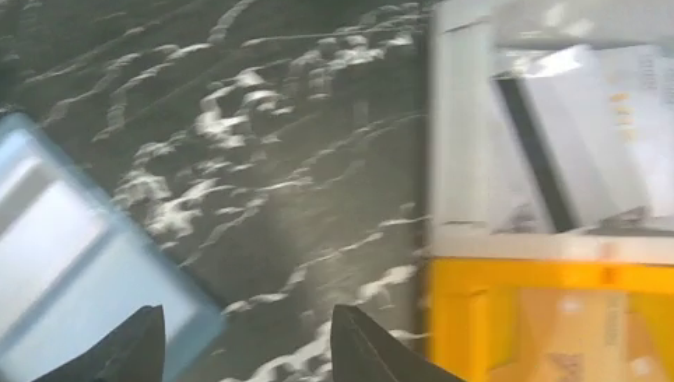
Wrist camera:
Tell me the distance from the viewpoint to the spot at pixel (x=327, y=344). 0.312 m.
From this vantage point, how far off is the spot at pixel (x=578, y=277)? 0.249 m from the camera.
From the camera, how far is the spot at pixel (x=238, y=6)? 0.324 m, roughly.
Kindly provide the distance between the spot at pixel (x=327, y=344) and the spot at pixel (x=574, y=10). Roughly 0.193 m.
